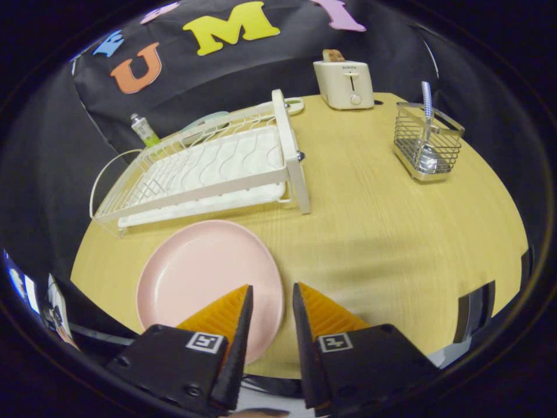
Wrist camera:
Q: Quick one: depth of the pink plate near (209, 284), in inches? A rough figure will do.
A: Maybe 7 inches.
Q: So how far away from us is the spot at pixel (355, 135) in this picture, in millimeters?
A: 327 millimeters, roughly.
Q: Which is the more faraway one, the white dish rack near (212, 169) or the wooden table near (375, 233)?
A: The farther one is the white dish rack.
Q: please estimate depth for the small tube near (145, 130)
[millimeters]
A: About 472 millimeters.
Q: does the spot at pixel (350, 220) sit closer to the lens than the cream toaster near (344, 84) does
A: yes
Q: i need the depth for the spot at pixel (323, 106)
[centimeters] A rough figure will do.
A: Roughly 47 centimeters.
